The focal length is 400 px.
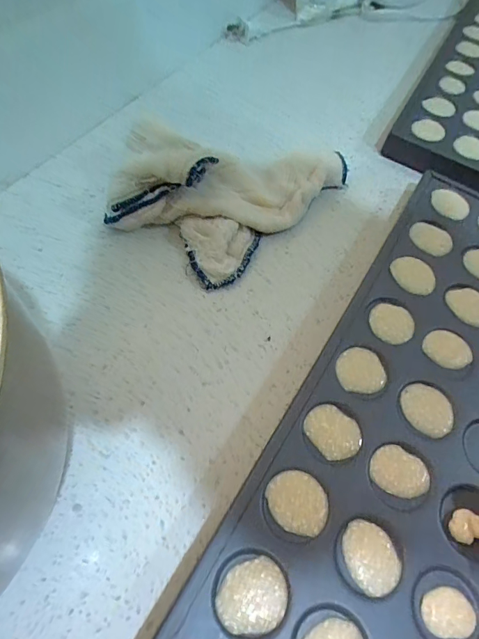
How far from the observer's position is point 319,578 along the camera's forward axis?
0.633ft

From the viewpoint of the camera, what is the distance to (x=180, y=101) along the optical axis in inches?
15.29

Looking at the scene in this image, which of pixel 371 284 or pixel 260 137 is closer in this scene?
pixel 371 284

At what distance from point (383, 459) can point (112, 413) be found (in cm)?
16.1

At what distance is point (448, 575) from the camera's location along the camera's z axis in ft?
0.651

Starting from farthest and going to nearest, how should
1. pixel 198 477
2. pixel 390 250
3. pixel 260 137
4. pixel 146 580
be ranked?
pixel 260 137
pixel 390 250
pixel 198 477
pixel 146 580

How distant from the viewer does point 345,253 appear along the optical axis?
1.060 ft

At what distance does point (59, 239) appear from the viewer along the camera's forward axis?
30.3 cm

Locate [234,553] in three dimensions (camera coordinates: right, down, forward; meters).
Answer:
(-0.003, 0.115, 0.194)

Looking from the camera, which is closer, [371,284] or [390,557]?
[390,557]

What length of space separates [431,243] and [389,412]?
5.60 inches

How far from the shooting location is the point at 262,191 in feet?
1.054

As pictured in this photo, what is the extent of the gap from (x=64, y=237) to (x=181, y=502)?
21.1 cm

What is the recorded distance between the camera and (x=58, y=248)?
29.9 cm

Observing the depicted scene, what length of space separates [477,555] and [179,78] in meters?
0.451

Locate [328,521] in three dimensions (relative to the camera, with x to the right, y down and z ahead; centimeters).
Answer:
(4.6, 10.4, 20.5)

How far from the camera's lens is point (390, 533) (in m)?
0.205

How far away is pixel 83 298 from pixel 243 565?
19.6cm

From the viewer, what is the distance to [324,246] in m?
0.325

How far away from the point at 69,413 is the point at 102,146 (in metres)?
0.241

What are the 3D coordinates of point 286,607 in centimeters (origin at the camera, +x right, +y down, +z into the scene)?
(2.2, 13.5, 18.6)

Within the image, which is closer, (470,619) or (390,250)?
(470,619)

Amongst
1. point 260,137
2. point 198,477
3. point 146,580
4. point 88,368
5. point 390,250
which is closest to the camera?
point 146,580
